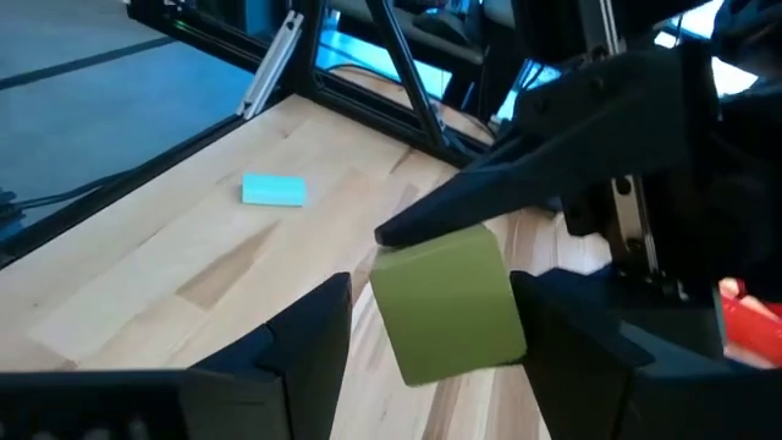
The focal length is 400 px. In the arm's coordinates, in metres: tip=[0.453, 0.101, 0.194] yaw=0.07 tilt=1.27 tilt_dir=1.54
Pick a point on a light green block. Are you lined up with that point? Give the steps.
Light green block: pixel (446, 307)
Going straight down, the gripper lands at: (437, 289)
Offset right in the image ≈ -0.001 m
Offset up in the image ≈ -0.012 m
Image right, in the arm's axes = (cos(yaw), sin(yaw)) = (cos(0.07), sin(0.07)) = (0.998, 0.070)
Image up, in the arm's axes = (-sin(yaw), cos(yaw)) = (-0.070, 0.998)
Move = offset right × image right + offset up × image up = -0.001 × (0.998, 0.070) + (-0.012) × (-0.070, 0.998) = (0.000, -0.012) m
Goal = tip + move = (0.453, 0.101) + (0.000, -0.012) = (0.453, 0.089) m
Distance to move = √(0.000² + (-0.012)²) = 0.012 m
Lined up (within 0.02 m)? 0.012 < 0.02, so yes
